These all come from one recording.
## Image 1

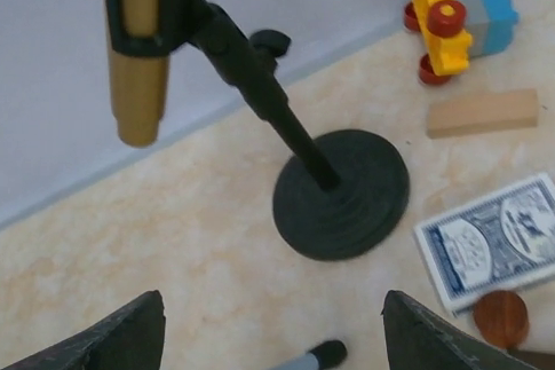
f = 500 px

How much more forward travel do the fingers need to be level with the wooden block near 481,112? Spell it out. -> Twenty-two centimetres
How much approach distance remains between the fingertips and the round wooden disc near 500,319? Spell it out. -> Six centimetres
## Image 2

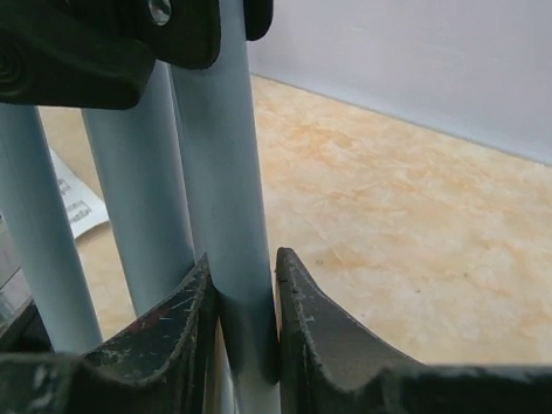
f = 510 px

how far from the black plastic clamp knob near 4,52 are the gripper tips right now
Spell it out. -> Nine centimetres
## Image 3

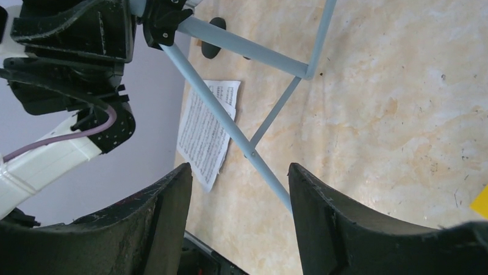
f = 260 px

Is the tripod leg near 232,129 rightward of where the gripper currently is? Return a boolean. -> False
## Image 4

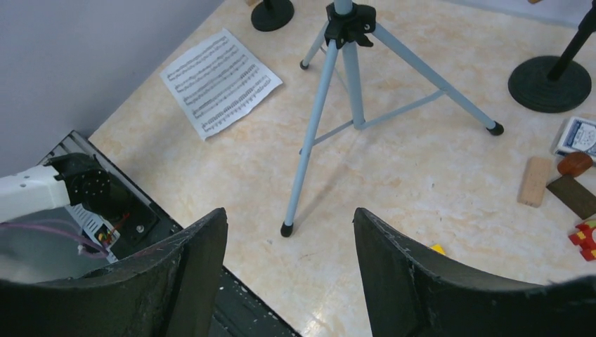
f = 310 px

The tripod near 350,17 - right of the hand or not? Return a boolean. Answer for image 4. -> True
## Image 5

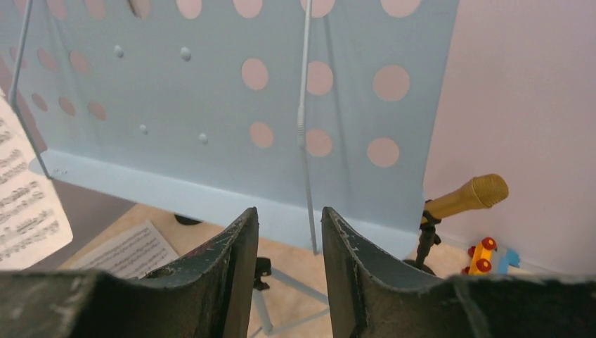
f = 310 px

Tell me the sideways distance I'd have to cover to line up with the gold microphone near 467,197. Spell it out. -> Twenty-five centimetres to the right
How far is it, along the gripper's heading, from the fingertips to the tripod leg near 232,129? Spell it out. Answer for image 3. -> Eleven centimetres
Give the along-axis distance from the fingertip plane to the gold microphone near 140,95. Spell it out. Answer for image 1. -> Fifteen centimetres
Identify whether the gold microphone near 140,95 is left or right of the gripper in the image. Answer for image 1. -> Left
